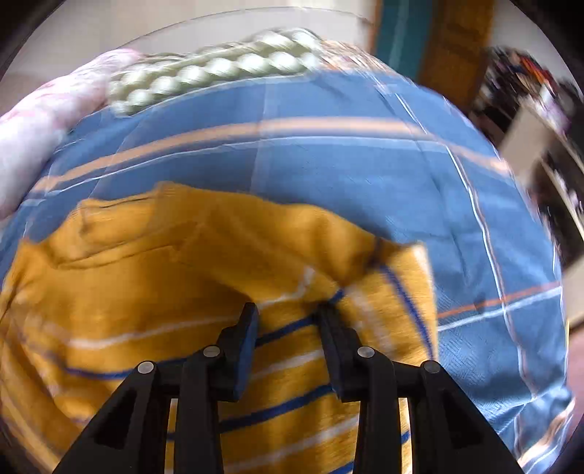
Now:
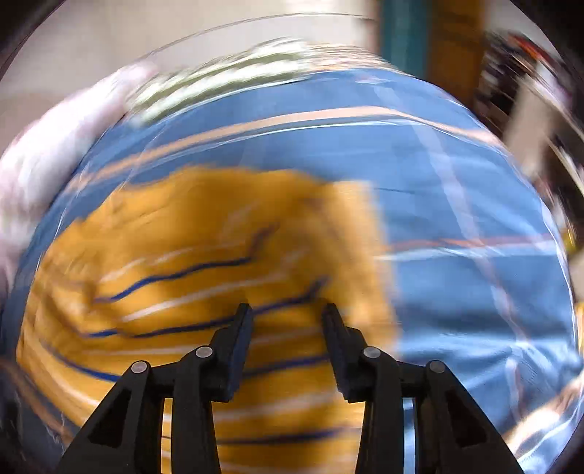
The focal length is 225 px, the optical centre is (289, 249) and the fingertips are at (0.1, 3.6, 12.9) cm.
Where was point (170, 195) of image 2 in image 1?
[152, 218]
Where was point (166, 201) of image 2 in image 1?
[148, 227]
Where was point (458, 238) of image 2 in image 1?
[490, 298]
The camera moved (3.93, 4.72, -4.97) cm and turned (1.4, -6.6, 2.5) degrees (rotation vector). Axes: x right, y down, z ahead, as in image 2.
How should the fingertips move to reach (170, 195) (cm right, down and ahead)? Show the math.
In image 1: (152, 218)
Lens distortion: too large to triangulate
Depth by eye ≈ 23.0 cm
Right of the camera ≈ -13.8 cm
Down from the camera ≈ -6.4 cm
Offset = (right, down, depth) - fingertips = (-13.8, -6.4, 23.0) - (0.1, 3.6, 12.9) = (-13.9, -10.0, 10.1) cm
Would closing now pinch that exact spot? no
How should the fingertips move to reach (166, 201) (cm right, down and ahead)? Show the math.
In image 1: (148, 227)
Lens distortion: too large to triangulate
Depth by eye ≈ 22.7 cm
Right of the camera ≈ -14.1 cm
Down from the camera ≈ -5.6 cm
Offset = (right, down, depth) - fingertips = (-14.1, -5.6, 22.7) - (0.1, 3.6, 12.9) = (-14.2, -9.2, 9.8) cm
Would closing now pinch that exact spot? no
